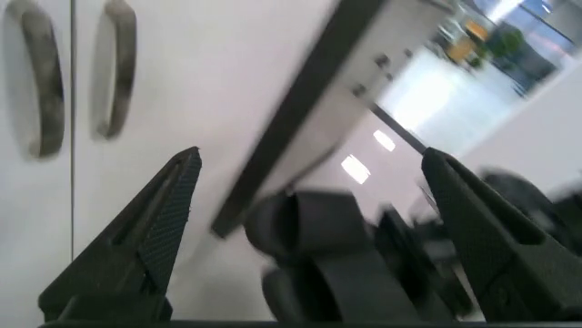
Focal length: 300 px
- Would you say the spot at pixel 198,306 sits under 20 inches away from the camera? (Y/N)
- N
- Is the spot at pixel 191,288 more than 56 inches from where the picture was taken? (Y/N)
- N
- Estimate the distance that separates the spot at pixel 293,124 and the spot at pixel 267,163. Report lengths in inches.
- roughly 5.3 inches
